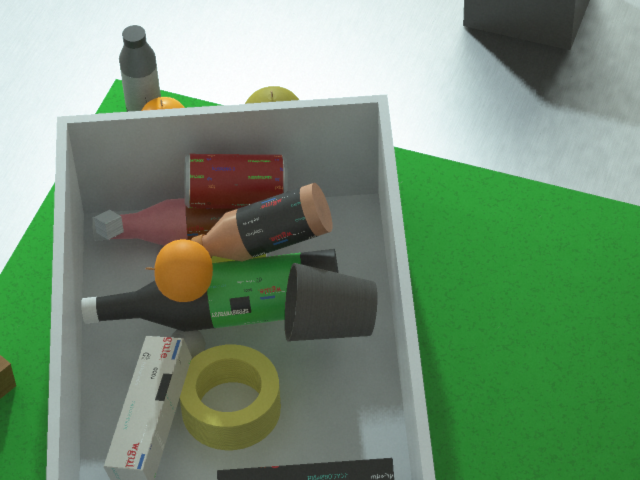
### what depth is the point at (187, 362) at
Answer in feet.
7.3 feet

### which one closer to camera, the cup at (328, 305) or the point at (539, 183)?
The cup at (328, 305)

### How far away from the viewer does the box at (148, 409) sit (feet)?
7.0 feet

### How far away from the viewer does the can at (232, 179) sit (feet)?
7.6 feet

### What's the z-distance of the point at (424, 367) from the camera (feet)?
7.5 feet

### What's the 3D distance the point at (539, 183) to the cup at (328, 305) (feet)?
1.5 feet

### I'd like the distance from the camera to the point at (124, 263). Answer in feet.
7.8 feet

